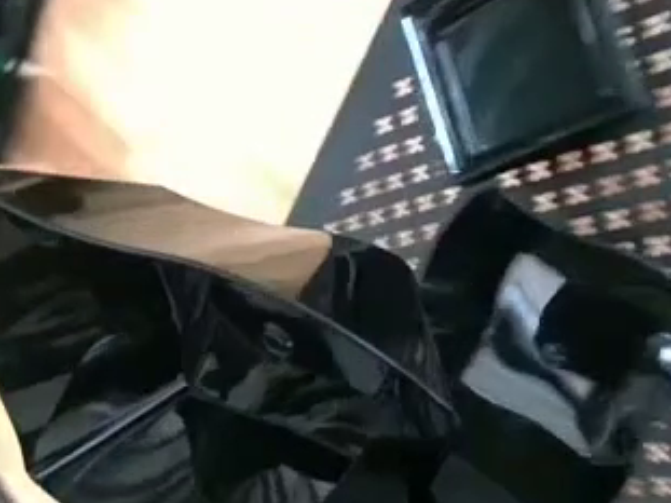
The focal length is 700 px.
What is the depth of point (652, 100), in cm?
22.1
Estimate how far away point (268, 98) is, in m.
0.499
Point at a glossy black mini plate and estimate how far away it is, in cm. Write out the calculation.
Pixel: (527, 72)
Edge pixels: (422, 87), (618, 25)
Size in the image = sqrt((618 - 422)^2 + (87 - 25)^2) = 206 px
Real size ≈ 6.4 cm
Depth = focal length * real size / size in the image = 700 * 6.4 / 206 = 21.7 cm
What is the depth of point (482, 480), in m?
0.087
